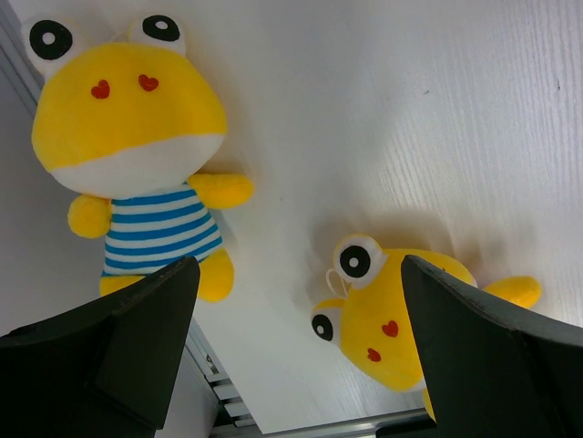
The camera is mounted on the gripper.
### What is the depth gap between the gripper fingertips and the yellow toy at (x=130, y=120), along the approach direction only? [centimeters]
9.2

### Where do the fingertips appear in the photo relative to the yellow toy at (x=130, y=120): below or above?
below

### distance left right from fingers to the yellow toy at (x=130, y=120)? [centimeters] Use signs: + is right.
-9.7

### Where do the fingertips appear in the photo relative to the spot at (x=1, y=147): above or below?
below

